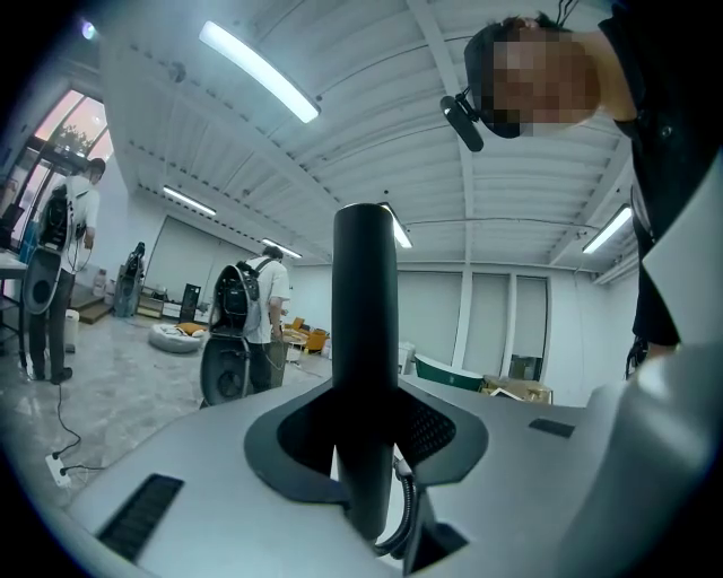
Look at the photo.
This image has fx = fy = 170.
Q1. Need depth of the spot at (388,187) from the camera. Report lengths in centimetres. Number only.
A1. 214.3

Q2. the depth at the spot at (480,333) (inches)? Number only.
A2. 121.8

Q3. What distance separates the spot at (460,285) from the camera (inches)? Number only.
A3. 139.6

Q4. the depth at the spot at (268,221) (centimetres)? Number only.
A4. 355.9

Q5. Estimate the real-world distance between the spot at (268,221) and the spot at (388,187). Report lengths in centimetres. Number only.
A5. 291.2

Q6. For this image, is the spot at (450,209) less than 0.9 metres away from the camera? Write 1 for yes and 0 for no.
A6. 0

